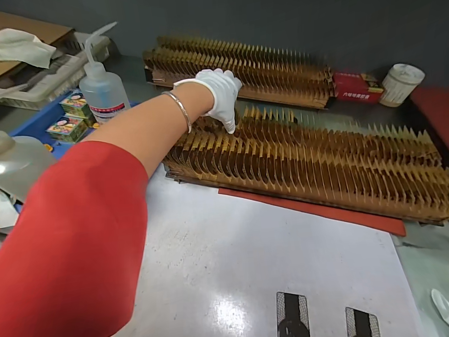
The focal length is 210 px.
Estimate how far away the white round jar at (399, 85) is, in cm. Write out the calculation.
Edges: (412, 65), (383, 105)
Physical span ≈ 16.5 cm
Span in pixels = √((412 − 383)² + (105 − 65)²) = 49 px
Depth = focal length × physical span / span in pixels = 210 × 16.5 / 49 = 70.7 cm
